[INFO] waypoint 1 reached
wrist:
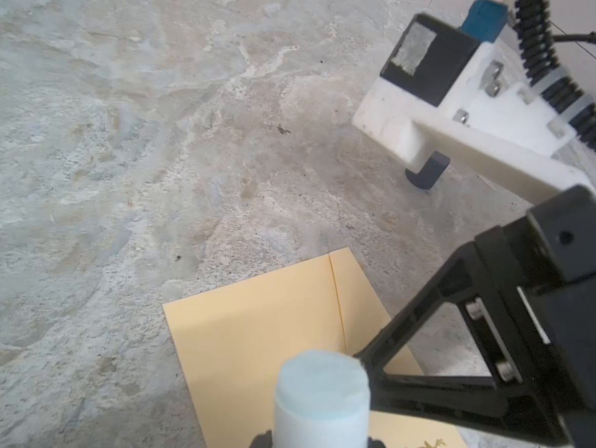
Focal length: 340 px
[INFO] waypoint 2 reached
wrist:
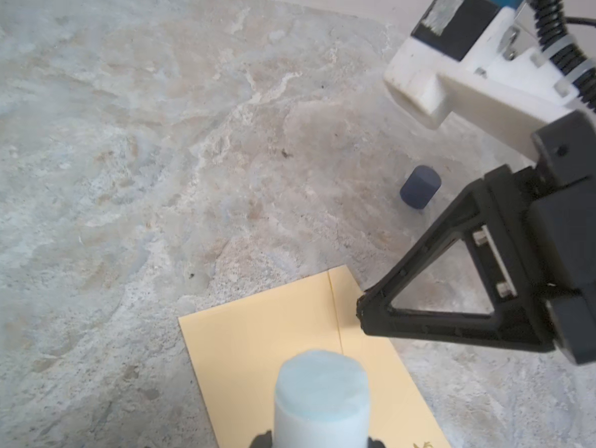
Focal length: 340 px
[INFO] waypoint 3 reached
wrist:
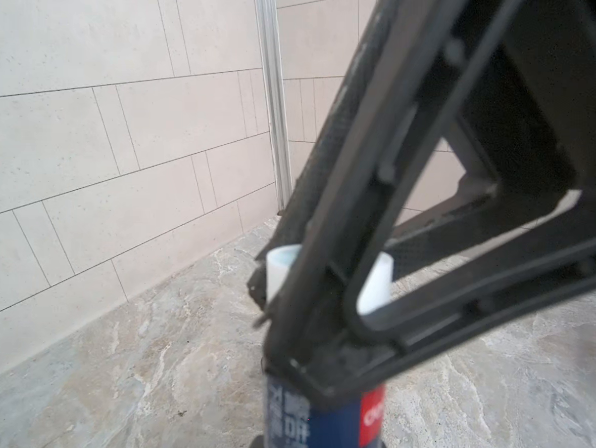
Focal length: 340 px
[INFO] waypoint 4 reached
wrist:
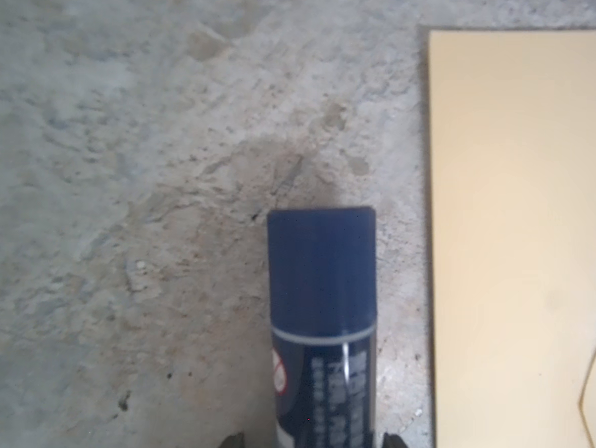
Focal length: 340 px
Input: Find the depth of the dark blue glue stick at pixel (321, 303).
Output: Approximately 0.068 m.
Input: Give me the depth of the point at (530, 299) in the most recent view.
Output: Approximately 0.104 m.
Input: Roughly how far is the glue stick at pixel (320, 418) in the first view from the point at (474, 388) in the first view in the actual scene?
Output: Approximately 0.087 m.
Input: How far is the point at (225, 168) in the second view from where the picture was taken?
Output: Approximately 0.252 m.
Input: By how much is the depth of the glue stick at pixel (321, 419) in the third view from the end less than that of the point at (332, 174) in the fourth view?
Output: 0.023 m.
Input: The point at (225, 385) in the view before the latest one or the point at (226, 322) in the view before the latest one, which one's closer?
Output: The point at (225, 385) in the view before the latest one.
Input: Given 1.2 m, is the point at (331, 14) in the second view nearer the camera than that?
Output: Yes.
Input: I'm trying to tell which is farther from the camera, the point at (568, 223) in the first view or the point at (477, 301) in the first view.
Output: The point at (477, 301) in the first view.
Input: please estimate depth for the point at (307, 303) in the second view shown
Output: Approximately 0.200 m.
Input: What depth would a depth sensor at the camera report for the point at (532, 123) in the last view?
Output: Approximately 0.100 m.
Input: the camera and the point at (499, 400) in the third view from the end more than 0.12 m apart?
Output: Yes.
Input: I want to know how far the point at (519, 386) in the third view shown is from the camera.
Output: Approximately 0.379 m.
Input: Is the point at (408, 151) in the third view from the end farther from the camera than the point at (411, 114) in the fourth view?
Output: Yes.
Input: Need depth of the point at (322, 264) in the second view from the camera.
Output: Approximately 0.223 m.
